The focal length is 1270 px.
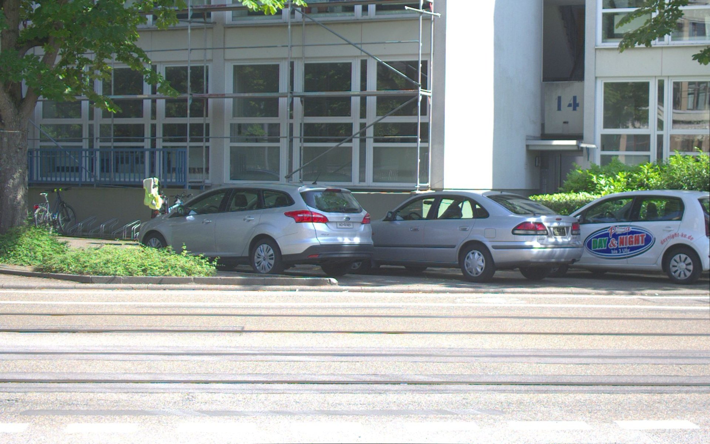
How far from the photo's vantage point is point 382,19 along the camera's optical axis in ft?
92.8

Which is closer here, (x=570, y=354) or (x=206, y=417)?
(x=206, y=417)

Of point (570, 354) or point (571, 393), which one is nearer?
point (571, 393)

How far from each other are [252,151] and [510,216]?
11650 mm

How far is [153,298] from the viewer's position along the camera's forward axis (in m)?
16.4

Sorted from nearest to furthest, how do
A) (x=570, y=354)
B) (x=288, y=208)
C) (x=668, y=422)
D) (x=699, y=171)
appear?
(x=668, y=422)
(x=570, y=354)
(x=288, y=208)
(x=699, y=171)

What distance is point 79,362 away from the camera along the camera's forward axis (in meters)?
10.5

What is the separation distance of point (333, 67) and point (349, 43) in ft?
9.95

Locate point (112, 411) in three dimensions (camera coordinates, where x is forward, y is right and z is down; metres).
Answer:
(8.61, -1.63, 1.31)

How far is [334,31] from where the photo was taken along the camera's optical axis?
2870 centimetres

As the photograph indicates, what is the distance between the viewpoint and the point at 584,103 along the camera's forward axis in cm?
3437

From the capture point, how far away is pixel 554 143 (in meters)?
33.3

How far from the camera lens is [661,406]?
890 cm

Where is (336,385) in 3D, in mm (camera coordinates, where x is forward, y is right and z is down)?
(9607, -125, 1264)

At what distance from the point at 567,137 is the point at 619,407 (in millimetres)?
26622

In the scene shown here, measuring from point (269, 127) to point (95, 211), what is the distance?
4.84 meters

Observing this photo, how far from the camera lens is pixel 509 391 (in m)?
9.45

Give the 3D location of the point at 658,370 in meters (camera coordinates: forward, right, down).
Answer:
(10.48, 2.52, 1.25)

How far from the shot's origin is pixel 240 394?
30.3ft

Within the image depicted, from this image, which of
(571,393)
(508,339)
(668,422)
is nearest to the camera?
(668,422)

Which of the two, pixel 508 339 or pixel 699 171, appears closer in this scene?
pixel 508 339

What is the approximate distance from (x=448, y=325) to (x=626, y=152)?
20.9 metres

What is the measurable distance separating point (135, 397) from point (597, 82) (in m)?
26.1
